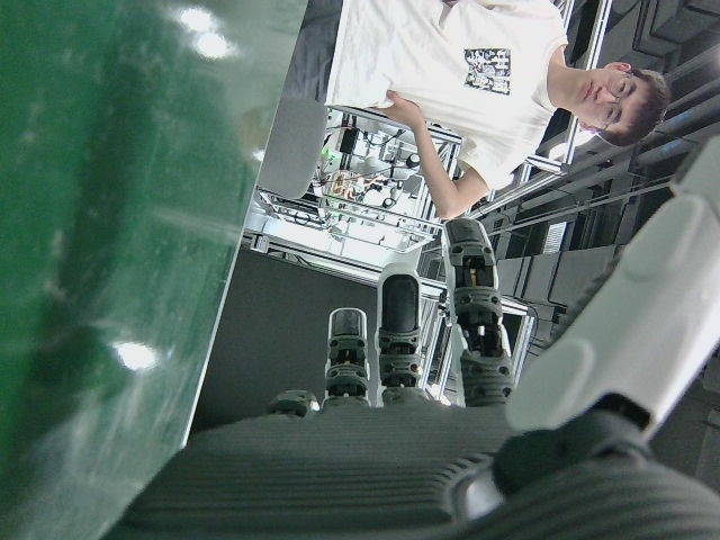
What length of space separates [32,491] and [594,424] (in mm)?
108

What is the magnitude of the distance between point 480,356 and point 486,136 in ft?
4.222

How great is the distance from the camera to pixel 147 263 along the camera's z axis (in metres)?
0.135

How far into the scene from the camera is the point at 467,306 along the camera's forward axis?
199mm

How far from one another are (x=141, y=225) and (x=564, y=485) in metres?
0.104

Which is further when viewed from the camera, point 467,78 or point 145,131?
point 467,78

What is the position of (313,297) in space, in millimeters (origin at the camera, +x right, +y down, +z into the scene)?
(-53, 26, 573)

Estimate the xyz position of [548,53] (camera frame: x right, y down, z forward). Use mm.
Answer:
(468, -551, 1302)

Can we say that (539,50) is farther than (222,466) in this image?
Yes

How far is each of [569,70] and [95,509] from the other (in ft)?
4.689

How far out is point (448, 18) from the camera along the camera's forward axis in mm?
1253

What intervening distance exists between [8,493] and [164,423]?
0.095 meters

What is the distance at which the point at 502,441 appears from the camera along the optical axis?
10.1 cm

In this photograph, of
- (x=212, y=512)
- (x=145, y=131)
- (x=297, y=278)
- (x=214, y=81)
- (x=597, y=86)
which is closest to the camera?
(x=212, y=512)

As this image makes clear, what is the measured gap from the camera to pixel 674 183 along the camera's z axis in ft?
0.304

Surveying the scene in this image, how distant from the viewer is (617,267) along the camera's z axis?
8.9cm

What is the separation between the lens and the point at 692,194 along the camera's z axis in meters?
0.089

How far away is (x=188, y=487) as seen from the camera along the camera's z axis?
0.289 feet

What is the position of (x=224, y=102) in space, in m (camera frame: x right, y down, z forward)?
(-0.042, -0.052, 0.160)

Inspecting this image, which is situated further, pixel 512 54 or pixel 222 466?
pixel 512 54

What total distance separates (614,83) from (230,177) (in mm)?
1297

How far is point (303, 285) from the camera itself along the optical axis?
0.571 meters

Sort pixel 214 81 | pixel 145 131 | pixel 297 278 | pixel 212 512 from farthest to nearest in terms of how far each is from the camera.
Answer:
pixel 297 278 > pixel 214 81 > pixel 145 131 > pixel 212 512
